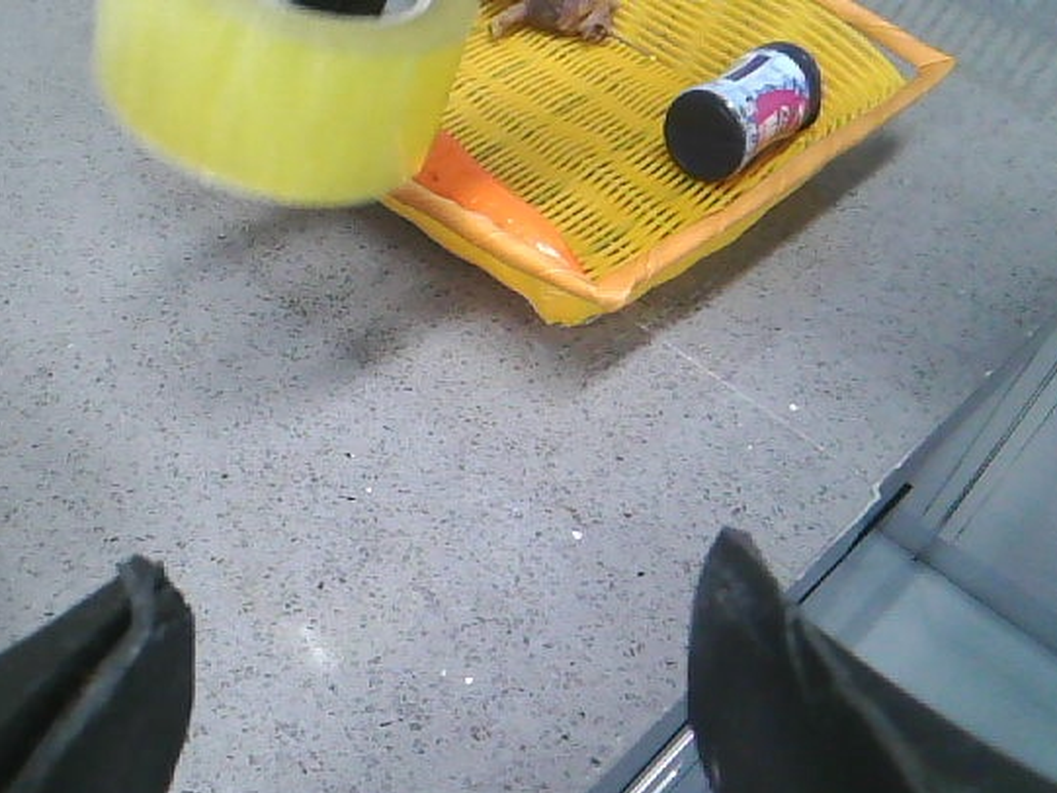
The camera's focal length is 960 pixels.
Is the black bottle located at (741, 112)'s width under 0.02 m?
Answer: Nope.
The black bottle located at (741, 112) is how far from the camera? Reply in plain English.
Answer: The range from the camera to the black bottle located at (741, 112) is 46.1 cm.
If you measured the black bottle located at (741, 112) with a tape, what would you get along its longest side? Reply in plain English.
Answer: From one end to the other, the black bottle located at (741, 112) is roughly 8.7 cm.
